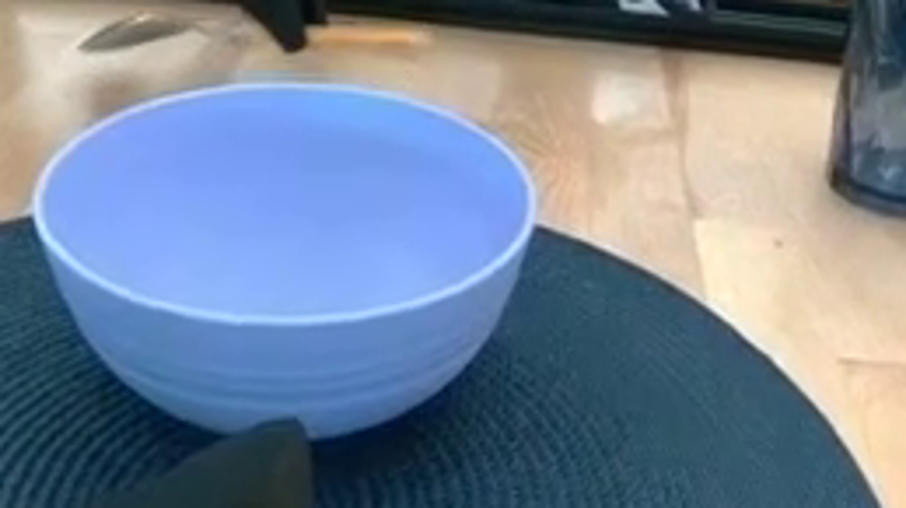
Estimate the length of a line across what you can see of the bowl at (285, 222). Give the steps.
Physical size ≈ 12.6 cm
Edge pixels: (50, 261), (519, 261)
Size in the image = 519 − 50 = 469 px
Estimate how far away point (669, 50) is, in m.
0.688
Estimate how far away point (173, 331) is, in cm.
29.1
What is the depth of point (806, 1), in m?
0.726
